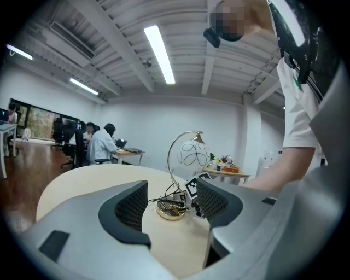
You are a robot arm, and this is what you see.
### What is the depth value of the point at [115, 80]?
2.35 metres

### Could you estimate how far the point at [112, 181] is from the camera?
0.47 metres

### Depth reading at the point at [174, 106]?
2.56 metres

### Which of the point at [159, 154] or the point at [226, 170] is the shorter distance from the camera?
The point at [226, 170]

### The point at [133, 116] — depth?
2.83 metres

